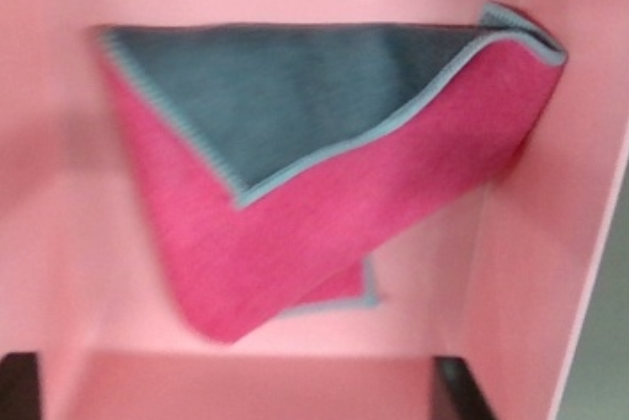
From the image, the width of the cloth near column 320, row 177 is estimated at 18 centimeters.
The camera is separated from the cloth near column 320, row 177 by 34 centimeters.
